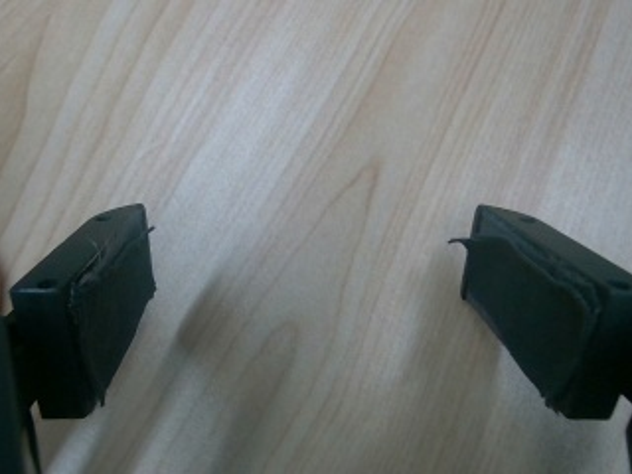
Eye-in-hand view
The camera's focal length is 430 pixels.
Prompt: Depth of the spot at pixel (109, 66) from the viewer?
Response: 14.1 centimeters

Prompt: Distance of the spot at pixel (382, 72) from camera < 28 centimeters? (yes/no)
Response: Yes

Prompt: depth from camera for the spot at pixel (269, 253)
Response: 11.5 centimeters

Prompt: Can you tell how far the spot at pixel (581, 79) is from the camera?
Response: 12.7 centimeters

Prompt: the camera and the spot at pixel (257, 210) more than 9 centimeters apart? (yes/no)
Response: Yes

